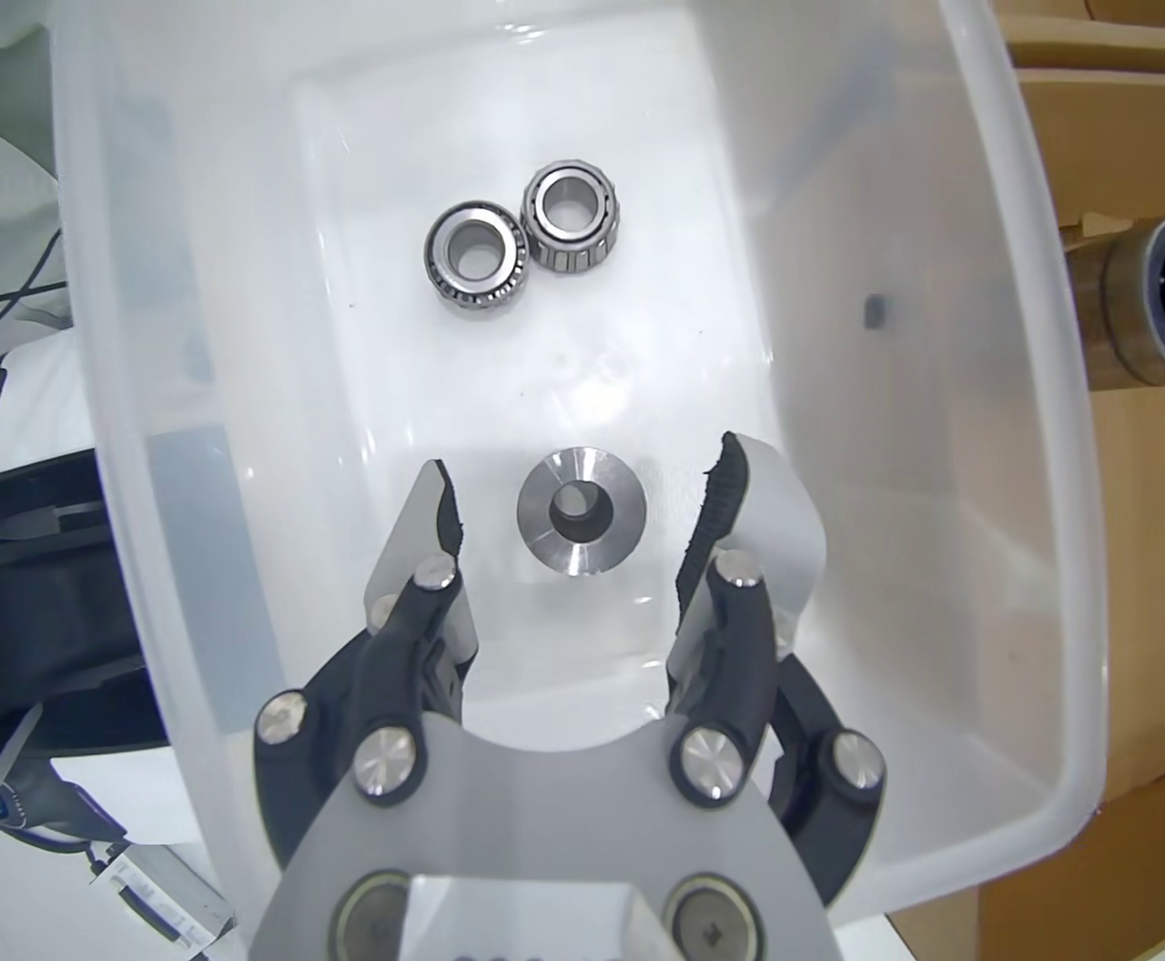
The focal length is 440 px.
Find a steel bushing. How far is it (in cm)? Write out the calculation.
Position in the image: (568, 201)
Opposite edges: (570, 160), (570, 272)
Size in pixels = 272 - 160 = 112 px
Real size ≈ 3.8 cm
Distance from the camera = focal length × real size / size in pixels = 440 × 3.8 / 112 = 14.9 cm
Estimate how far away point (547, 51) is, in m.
0.166
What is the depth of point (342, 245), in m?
0.169
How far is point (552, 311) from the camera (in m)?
0.171
